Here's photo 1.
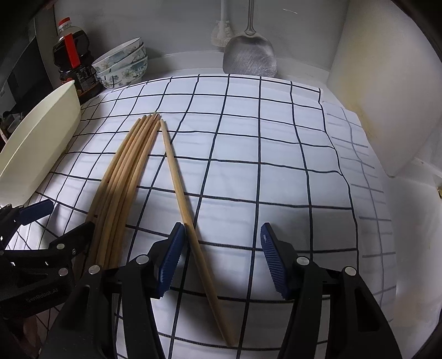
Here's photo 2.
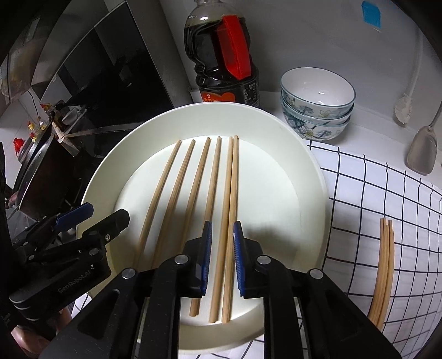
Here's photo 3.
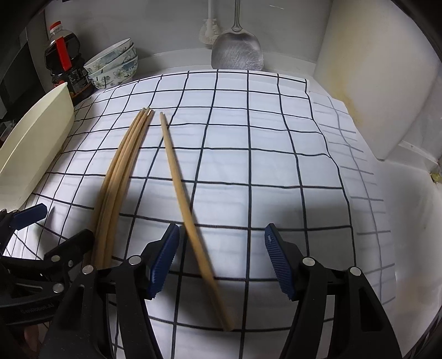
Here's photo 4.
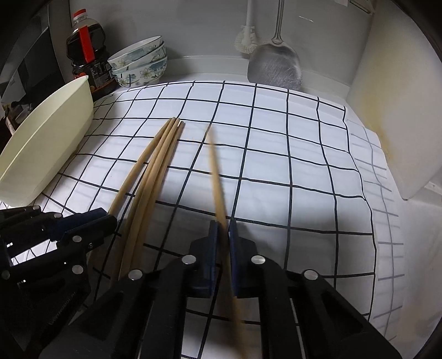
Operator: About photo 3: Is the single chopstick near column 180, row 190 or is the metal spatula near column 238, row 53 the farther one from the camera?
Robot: The metal spatula
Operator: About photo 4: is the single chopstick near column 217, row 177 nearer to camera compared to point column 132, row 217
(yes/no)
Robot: No
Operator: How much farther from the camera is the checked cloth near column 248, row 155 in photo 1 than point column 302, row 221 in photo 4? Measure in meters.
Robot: 0.03m
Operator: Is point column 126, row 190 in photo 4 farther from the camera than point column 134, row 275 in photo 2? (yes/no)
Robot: Yes
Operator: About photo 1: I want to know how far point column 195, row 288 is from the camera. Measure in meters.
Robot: Roughly 0.10m
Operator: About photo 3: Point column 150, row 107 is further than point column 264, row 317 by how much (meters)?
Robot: Roughly 0.12m
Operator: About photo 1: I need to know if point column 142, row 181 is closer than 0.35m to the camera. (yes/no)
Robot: Yes
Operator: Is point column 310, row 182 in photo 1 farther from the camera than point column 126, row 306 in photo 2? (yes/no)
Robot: Yes
